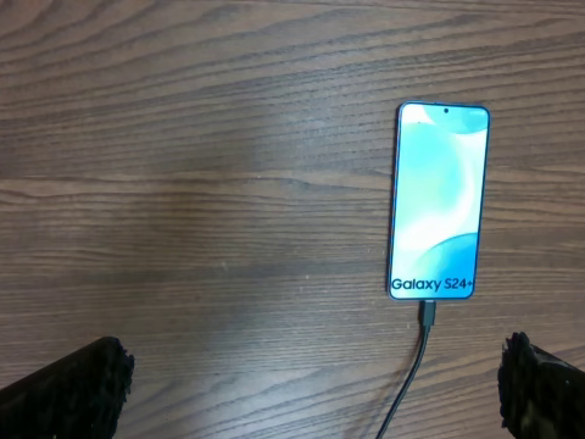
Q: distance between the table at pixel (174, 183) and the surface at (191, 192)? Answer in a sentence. As the crow flies, the table at pixel (174, 183) to the surface at (191, 192) is 1.4 centimetres.
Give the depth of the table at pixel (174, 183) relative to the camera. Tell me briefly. The depth of the table at pixel (174, 183) is 29.9 centimetres.
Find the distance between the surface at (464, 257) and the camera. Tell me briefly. The surface at (464, 257) sits 31.7 centimetres from the camera.
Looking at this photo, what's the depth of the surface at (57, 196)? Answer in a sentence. The image puts the surface at (57, 196) at a depth of 29.4 centimetres.
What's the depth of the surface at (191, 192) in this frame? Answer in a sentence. The distance between the lens and the surface at (191, 192) is 30.1 centimetres.
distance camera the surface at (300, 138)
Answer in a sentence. The surface at (300, 138) has a depth from the camera of 30.1 centimetres.
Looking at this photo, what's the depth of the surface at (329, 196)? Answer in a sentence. Relative to the camera, the surface at (329, 196) sits at a depth of 31.0 centimetres.
